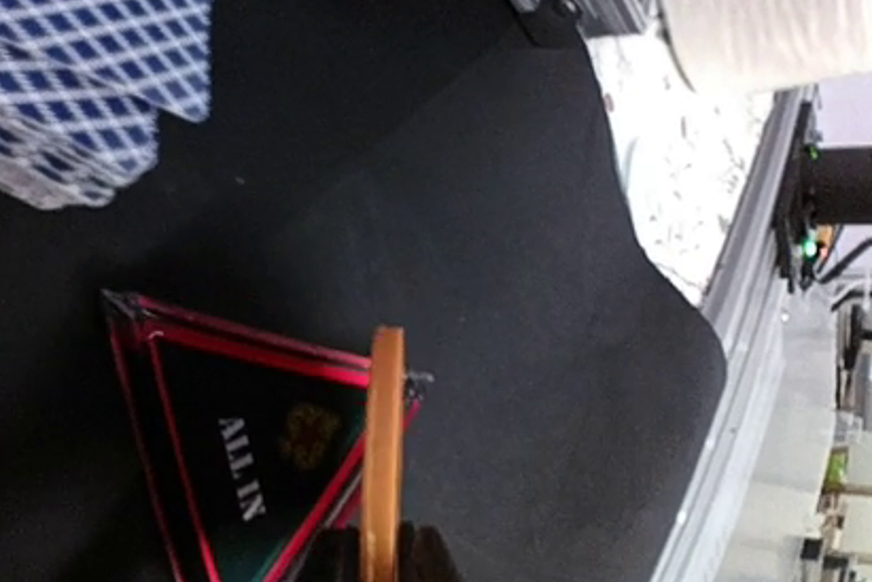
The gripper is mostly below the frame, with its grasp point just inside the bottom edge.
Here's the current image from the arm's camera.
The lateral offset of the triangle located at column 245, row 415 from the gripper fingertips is 2.2 centimetres to the left.
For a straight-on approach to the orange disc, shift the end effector 0.0 centimetres to the right and 2.0 centimetres up.
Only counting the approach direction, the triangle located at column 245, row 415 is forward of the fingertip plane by 2.2 centimetres.
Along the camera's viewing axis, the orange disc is 8.3 centimetres out.
